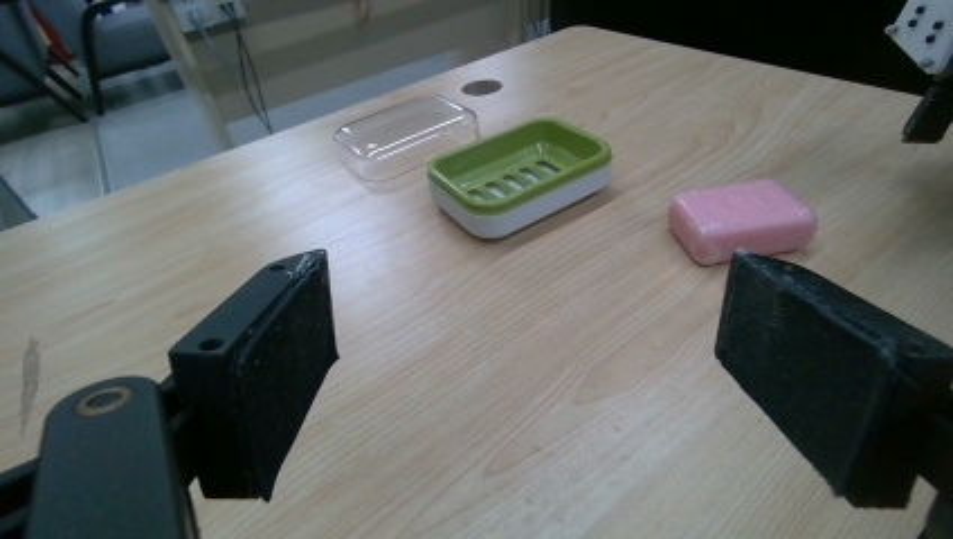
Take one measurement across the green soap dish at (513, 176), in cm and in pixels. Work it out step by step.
Physical span ≈ 13.7 cm
Edge pixels: (441, 207), (607, 144)
Span in pixels = √((607 - 441)² + (207 - 144)²) = 178 px
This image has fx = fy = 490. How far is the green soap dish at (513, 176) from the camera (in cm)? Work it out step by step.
Distance = focal length × physical span / span in pixels = 490 × 13.7 / 178 = 37.7 cm
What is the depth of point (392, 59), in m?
1.52
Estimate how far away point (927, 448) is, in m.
0.07
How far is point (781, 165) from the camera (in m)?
0.39
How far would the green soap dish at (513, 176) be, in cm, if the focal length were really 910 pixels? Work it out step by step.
Distance = focal length × physical span / span in pixels = 910 × 13.7 / 178 = 70.0 cm
